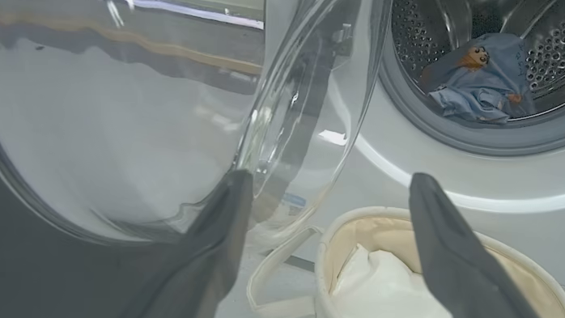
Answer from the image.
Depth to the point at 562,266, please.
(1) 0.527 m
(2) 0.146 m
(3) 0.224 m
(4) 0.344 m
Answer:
1
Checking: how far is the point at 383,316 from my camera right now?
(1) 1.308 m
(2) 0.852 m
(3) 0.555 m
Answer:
3
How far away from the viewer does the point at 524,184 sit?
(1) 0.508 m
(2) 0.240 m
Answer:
1
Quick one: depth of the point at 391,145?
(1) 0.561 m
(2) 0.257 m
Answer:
1
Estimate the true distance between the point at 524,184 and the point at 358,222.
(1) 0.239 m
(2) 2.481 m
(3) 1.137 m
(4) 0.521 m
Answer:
1
